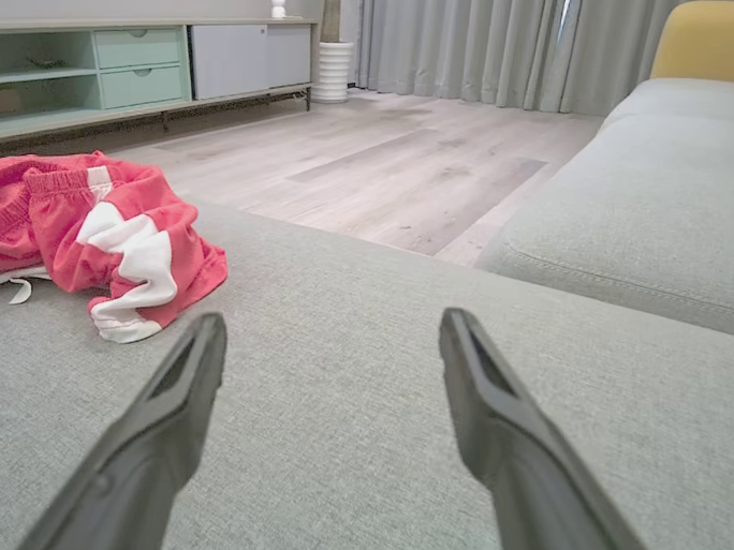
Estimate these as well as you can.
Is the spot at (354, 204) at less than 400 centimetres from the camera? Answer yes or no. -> Yes.
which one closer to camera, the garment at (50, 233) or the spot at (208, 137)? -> garment at (50, 233)
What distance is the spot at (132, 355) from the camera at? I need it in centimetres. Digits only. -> 30.8
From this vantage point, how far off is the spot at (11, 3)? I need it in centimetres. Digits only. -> 191.7
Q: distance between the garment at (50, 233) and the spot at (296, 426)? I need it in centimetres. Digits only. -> 24.0
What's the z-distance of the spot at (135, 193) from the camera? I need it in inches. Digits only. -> 14.9
